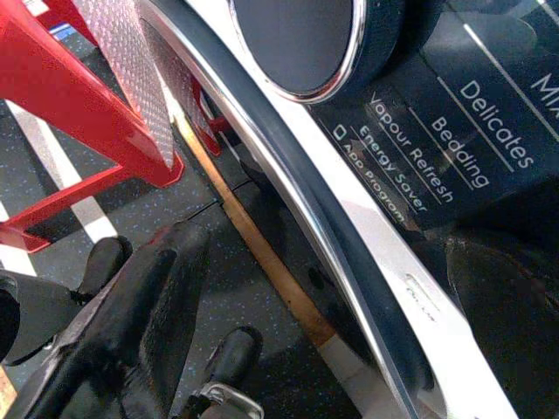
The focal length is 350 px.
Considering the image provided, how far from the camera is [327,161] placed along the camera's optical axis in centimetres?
14.1

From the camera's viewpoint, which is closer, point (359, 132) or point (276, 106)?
point (359, 132)

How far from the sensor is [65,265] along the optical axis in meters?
0.654

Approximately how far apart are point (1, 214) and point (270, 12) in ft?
2.545

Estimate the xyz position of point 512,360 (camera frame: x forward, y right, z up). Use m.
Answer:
(0.075, 0.049, -0.033)

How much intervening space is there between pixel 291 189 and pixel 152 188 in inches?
22.46

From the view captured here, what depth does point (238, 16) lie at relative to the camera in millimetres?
103

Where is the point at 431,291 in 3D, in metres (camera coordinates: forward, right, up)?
(0.127, 0.055, -0.031)

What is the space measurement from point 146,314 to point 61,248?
711mm

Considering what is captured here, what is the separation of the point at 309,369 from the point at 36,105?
0.567m

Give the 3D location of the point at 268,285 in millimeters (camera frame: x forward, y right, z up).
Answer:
(650, -21, -146)

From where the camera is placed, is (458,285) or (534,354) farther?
(458,285)

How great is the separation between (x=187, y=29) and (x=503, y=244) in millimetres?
161

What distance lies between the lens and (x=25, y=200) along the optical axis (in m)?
0.671

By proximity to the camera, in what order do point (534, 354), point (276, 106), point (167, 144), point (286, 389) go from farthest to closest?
point (286, 389), point (167, 144), point (276, 106), point (534, 354)

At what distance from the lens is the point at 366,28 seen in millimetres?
77

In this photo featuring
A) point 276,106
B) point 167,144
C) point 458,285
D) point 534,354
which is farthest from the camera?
point 167,144

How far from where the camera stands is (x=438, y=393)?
0.172m

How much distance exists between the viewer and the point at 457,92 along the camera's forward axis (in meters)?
0.084

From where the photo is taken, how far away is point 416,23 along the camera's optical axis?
0.268 feet

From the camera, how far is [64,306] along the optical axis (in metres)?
0.454

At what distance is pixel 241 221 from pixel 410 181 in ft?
1.888
